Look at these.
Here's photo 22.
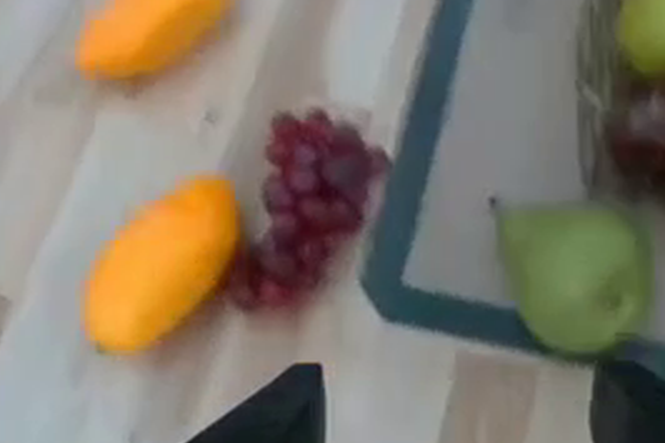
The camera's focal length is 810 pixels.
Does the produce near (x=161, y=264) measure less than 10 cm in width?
Yes.
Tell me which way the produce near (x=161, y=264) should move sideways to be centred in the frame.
right
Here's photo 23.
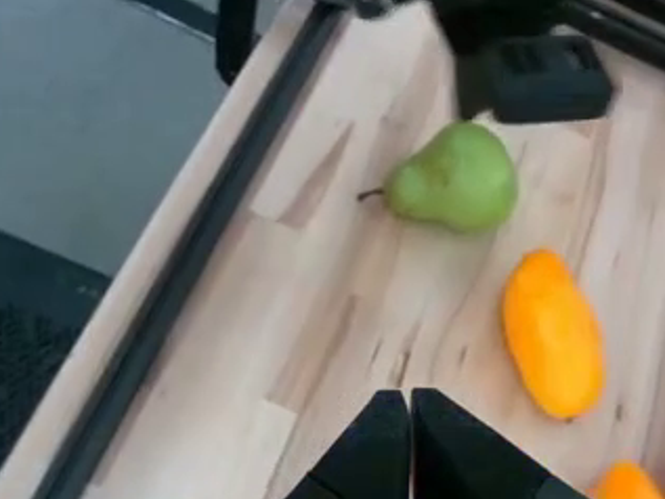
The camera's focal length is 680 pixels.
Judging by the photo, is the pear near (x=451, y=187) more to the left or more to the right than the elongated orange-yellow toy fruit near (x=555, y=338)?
left
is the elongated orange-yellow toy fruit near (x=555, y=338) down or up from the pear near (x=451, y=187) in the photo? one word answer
down
